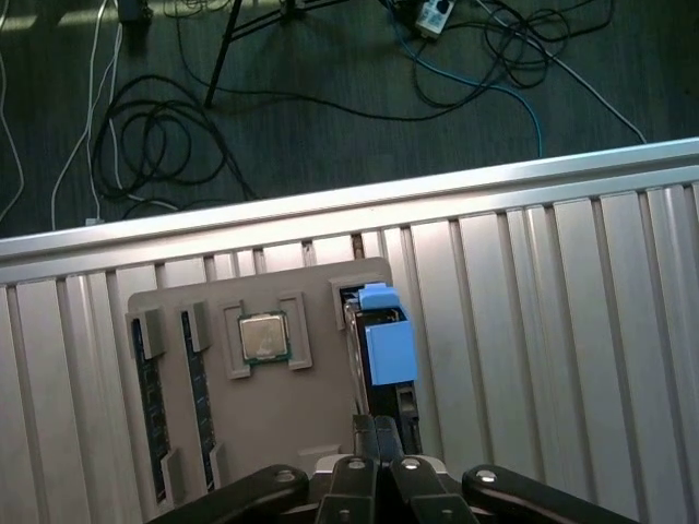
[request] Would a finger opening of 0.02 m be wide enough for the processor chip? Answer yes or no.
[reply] No
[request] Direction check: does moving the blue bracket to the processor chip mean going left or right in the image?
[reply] Left
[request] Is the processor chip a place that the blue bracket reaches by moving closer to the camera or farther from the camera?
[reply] Farther
